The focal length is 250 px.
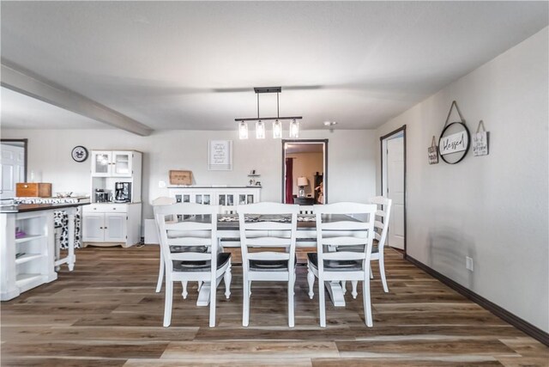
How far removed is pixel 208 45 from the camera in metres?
2.00

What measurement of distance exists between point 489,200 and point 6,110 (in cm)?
625

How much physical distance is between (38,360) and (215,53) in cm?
253

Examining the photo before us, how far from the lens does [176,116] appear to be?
409 centimetres

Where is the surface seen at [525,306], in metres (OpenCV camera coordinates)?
(1.92, 0.94, 1.95)

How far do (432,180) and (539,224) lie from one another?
1.37 meters

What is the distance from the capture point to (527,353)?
1707 mm

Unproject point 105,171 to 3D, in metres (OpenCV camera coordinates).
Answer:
(-3.20, -0.23, 4.79)

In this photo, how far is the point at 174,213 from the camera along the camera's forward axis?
6.58ft

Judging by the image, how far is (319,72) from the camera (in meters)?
2.49

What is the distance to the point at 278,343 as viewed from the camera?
183 cm

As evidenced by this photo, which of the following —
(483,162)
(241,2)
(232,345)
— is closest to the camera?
(241,2)

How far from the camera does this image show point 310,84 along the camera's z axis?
9.13ft

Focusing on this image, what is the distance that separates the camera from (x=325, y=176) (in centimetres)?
514

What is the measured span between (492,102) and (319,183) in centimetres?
612

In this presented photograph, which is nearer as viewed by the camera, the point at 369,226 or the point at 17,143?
the point at 369,226

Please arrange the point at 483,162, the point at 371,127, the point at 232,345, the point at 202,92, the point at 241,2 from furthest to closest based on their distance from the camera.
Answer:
1. the point at 371,127
2. the point at 202,92
3. the point at 483,162
4. the point at 232,345
5. the point at 241,2

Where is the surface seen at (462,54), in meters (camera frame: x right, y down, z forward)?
(1.60, -1.09, 2.15)

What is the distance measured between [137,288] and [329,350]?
7.06ft

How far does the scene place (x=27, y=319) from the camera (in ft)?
7.07

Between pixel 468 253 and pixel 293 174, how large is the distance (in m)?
6.33

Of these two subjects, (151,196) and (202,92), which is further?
(151,196)

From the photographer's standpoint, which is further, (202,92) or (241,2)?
(202,92)
